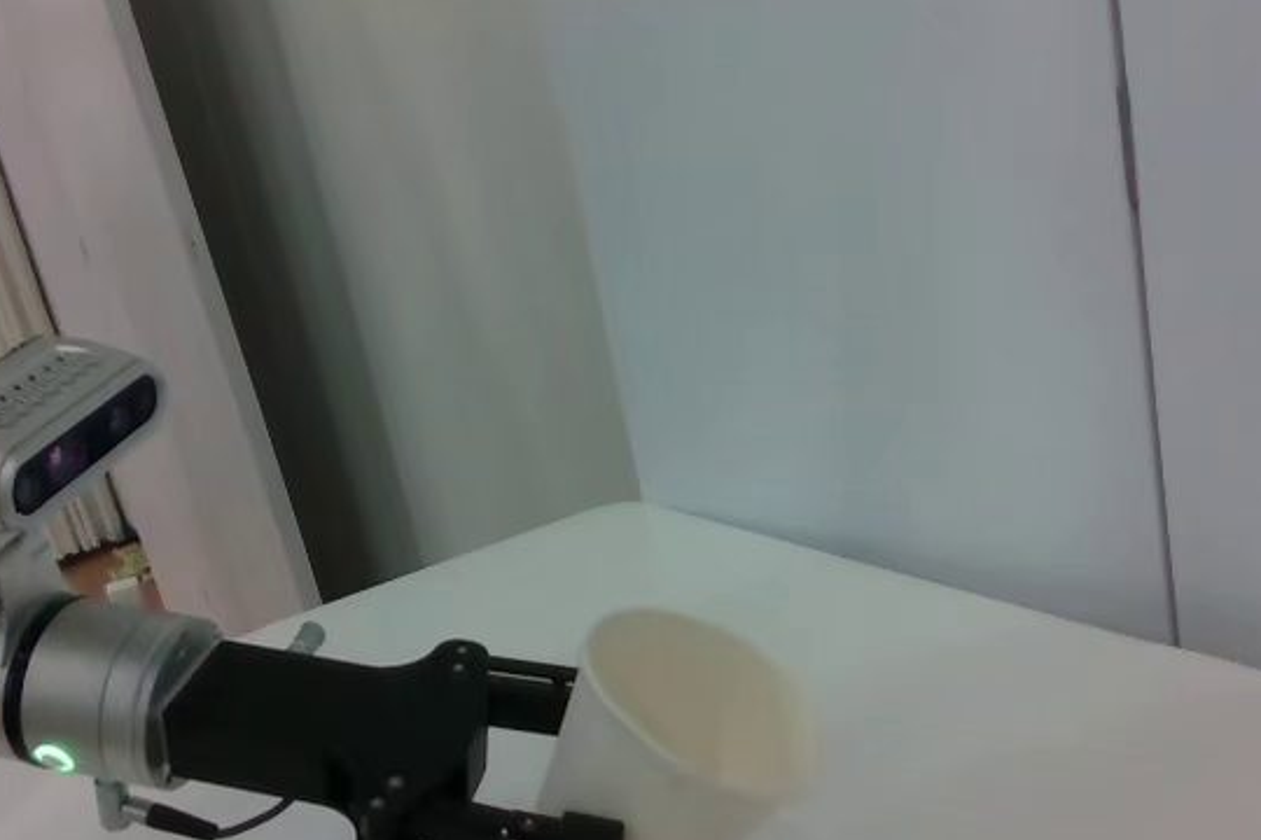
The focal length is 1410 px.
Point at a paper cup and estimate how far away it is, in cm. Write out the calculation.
Location: (687, 736)
Edge pixels: (557, 747), (770, 809)
Size in the image = √((770 − 557)² + (809 − 747)²) = 222 px
Real size ≈ 6.4 cm
Distance = focal length × real size / size in the image = 1410 × 6.4 / 222 = 40.6 cm
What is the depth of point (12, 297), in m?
2.864
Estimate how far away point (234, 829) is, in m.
0.581
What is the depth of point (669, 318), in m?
0.803
